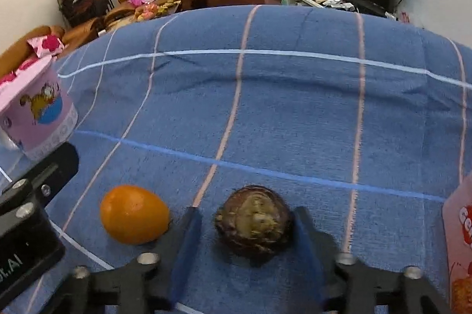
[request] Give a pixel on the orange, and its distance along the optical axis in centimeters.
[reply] column 133, row 214, 11.1 centimetres
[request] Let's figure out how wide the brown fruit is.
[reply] around 3.5 centimetres
